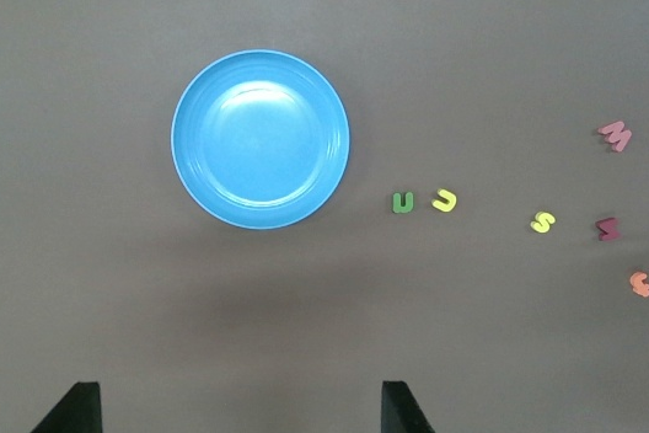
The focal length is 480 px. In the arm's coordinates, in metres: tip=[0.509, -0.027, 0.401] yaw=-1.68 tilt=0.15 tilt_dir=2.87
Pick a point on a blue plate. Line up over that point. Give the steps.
Blue plate: pixel (259, 132)
Where the gripper would land: (272, 183)
Offset right in the picture ≈ -0.014 m
Offset up in the picture ≈ 0.060 m
Picture right, in the arm's axes = (cos(yaw), sin(yaw)) = (cos(-1.68), sin(-1.68)) = (-0.109, -0.994)
Picture up, in the arm's axes = (-sin(yaw), cos(yaw)) = (0.994, -0.109)
Move = offset right · picture right + offset up · picture up = -0.014 · (-0.109, -0.994) + 0.060 · (0.994, -0.109) = (0.061, 0.007) m
Target = tip + move = (0.509, -0.027) + (0.061, 0.007) = (0.570, -0.020) m
Distance to move = √(0.061² + 0.007²) = 0.061 m
Lined up to begin with (within 0.02 m)? 0.061 ≥ 0.02, so no
